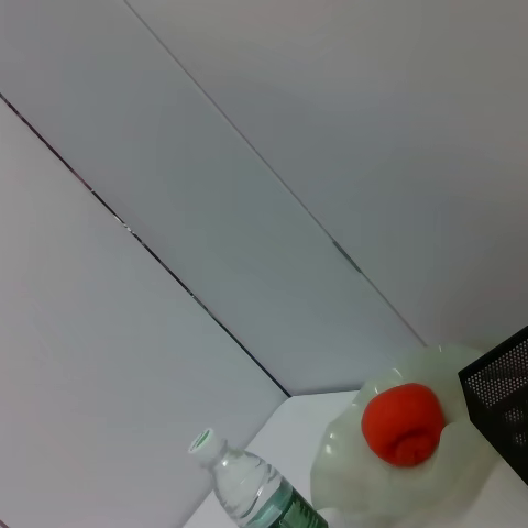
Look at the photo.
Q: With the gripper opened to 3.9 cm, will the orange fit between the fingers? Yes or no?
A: no
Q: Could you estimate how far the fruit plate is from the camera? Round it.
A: 69 cm
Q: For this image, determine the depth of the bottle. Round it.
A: 62 cm
